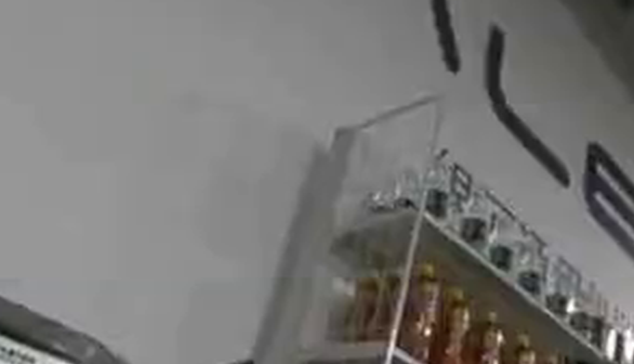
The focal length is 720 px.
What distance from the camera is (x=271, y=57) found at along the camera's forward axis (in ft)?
4.125

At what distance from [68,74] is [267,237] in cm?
37.1

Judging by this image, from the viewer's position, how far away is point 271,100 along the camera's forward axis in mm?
1226

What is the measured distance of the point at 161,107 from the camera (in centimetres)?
107.8

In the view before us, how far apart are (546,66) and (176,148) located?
1.248 m

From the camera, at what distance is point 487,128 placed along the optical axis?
166.3 centimetres

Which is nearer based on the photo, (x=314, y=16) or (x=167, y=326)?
(x=167, y=326)

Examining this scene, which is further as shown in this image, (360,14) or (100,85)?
(360,14)

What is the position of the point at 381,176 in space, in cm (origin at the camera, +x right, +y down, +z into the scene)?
(12.3, -1.0, 133.5)

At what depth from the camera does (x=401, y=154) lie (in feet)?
4.497

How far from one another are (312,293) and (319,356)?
10.8cm

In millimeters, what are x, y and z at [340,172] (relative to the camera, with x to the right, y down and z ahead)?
(45, -17, 1287)

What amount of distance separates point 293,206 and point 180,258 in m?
0.237

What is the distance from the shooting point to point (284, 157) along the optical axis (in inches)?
47.69

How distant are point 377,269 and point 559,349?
42.9 cm

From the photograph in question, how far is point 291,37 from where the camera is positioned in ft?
4.280

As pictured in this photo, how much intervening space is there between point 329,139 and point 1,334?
954mm

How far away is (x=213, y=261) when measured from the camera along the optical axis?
105.6 centimetres

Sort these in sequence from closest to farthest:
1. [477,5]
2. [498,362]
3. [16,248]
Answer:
[16,248], [498,362], [477,5]

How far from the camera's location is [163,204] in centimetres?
102.8

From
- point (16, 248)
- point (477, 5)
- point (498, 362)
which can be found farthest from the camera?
point (477, 5)

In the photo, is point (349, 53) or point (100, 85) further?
point (349, 53)

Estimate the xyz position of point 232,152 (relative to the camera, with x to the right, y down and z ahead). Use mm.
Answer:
(-129, -45, 1140)
